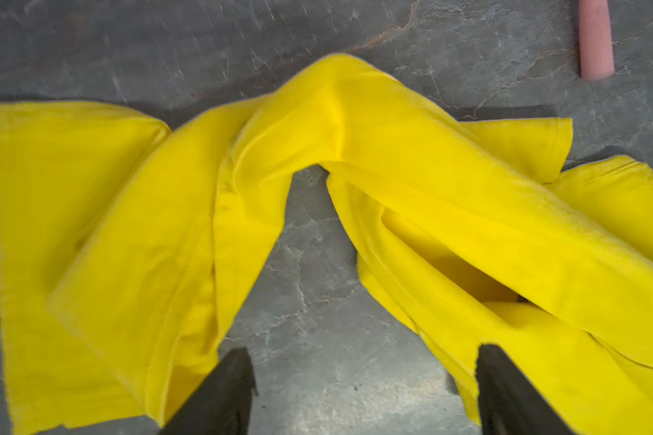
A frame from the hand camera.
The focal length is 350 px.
Horizontally, is the gripper to the left or right of the pink handle in the frame? Answer: left
Keeping the pink handle where it is, which way must the yellow cloth at pixel <138, 219> be moved to reach it, right or left? Answer: right
With the pink handle as the fixed target, is the yellow cloth at pixel <138, 219> moved down or up in the image? Answer: up
